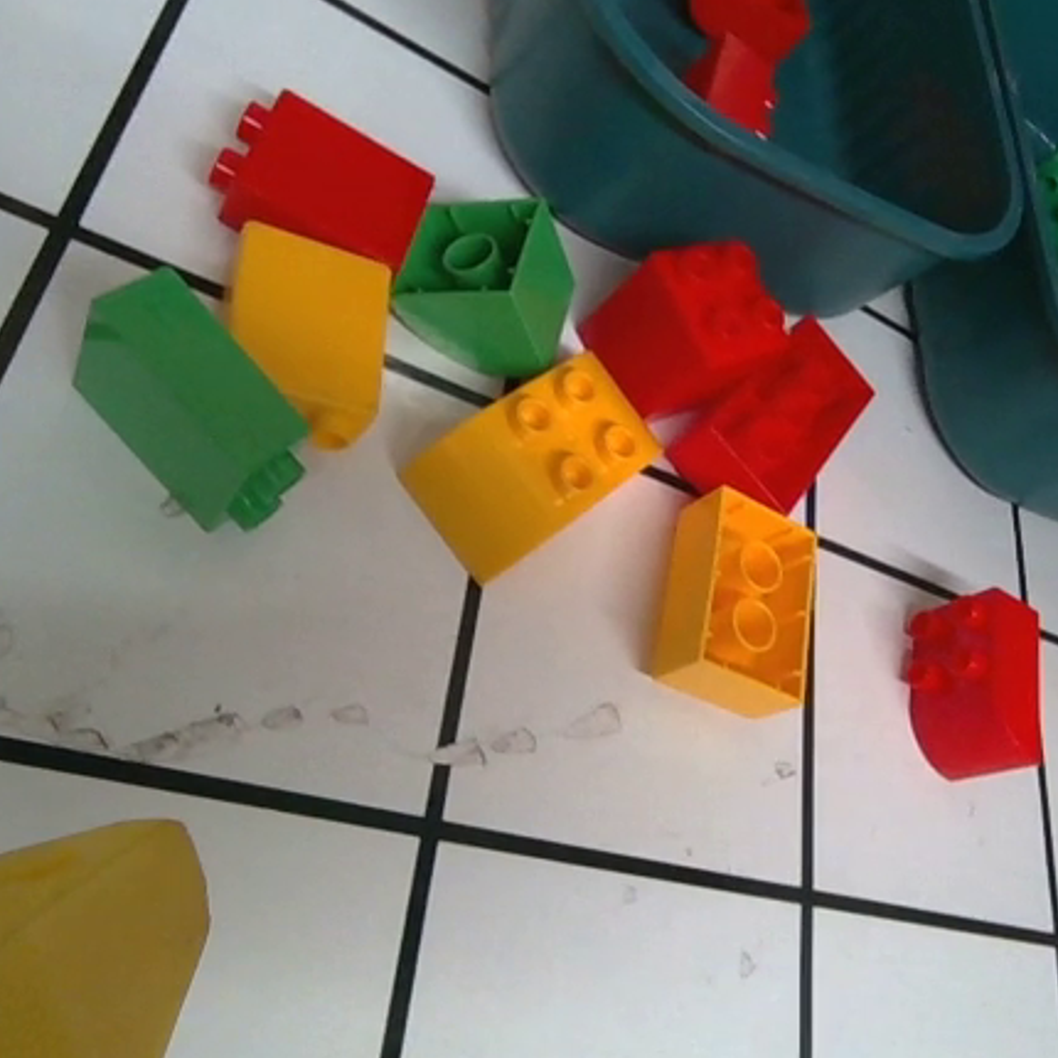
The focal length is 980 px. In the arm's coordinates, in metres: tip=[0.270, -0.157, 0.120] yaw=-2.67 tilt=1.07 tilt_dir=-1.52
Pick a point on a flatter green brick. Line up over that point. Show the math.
Flatter green brick: at (183, 394)
Where the gripper would land: (311, 932)
Gap right in the picture ≈ -0.045 m
Gap up in the picture ≈ 0.081 m
Picture right, in the arm's axes = (cos(yaw), sin(yaw)) = (cos(-2.67), sin(-2.67)) = (-0.891, -0.454)
Picture up, in the arm's axes = (-sin(yaw), cos(yaw)) = (0.454, -0.891)
Move = gap right * picture right + gap up * picture up = -0.045 * (-0.891, -0.454) + 0.081 * (0.454, -0.891) = (0.077, -0.052) m
Target = tip + move = (0.270, -0.157) + (0.077, -0.052) = (0.347, -0.209) m
Length of the move = sqrt(0.077^2 + (-0.052)^2) = 0.093 m
Lined up before moving (within 0.02 m)? 0.093 >= 0.02, so no
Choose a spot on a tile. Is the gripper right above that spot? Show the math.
Tile: at (564, 980)
Where the gripper would land: (311, 932)
Gap right in the picture ≈ 0.053 m
Gap up in the picture ≈ -0.007 m
Picture right, in the arm's axes = (cos(yaw), sin(yaw)) = (cos(-2.67), sin(-2.67)) = (-0.891, -0.454)
Picture up, in the arm's axes = (-sin(yaw), cos(yaw)) = (0.454, -0.891)
Move = gap right * picture right + gap up * picture up = 0.053 * (-0.891, -0.454) + (-0.007) * (0.454, -0.891) = (-0.050, -0.018) m
Target = tip + move = (0.270, -0.157) + (-0.050, -0.018) = (0.220, -0.175) m
Length of the move = sqrt((-0.050)^2 + (-0.018)^2) = 0.053 m
Lined up (within 0.02 m)? 0.053 >= 0.02, so no
